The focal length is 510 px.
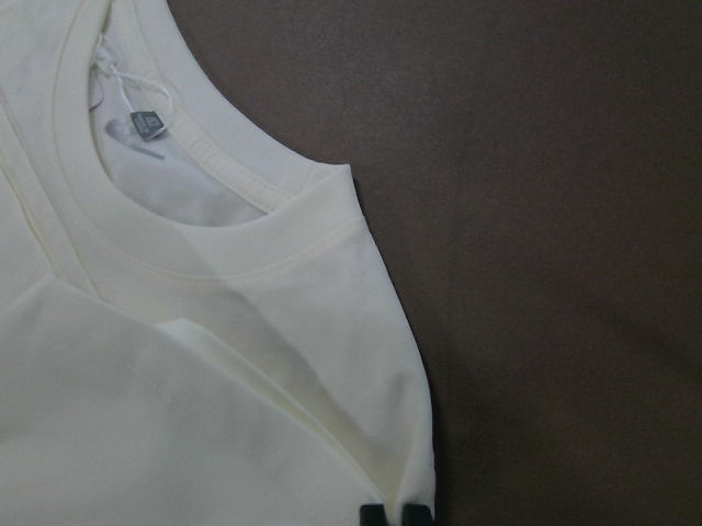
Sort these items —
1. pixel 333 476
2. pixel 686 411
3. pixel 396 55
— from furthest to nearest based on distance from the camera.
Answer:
pixel 396 55, pixel 333 476, pixel 686 411

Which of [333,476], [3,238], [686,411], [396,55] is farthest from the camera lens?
[3,238]

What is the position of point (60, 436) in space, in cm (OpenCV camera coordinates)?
(-11.9, 7.2, 20.6)

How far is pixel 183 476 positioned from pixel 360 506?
7.1 cm

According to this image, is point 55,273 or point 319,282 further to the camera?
point 55,273

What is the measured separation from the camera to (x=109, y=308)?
0.204 m

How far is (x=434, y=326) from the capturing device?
0.176m

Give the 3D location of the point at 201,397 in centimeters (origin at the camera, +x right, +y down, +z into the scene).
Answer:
(-5.6, 5.1, 18.9)

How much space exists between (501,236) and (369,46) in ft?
0.322

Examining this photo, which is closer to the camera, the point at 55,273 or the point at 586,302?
the point at 586,302

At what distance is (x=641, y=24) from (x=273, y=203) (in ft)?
0.492

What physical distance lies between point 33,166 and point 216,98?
0.327ft

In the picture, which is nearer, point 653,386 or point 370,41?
point 653,386

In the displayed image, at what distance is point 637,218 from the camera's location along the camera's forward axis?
16.6 cm

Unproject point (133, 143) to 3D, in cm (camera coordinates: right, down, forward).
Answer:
(-10.0, -5.4, 23.2)

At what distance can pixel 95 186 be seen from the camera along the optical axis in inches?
9.12

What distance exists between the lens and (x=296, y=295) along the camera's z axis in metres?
0.191

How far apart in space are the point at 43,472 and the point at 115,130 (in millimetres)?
151

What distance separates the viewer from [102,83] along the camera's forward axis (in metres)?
0.246

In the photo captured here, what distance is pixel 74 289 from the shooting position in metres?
0.209

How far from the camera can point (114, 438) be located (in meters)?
0.199

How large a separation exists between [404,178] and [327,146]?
3.5 centimetres

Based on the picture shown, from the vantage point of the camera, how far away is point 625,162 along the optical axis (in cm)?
17.1
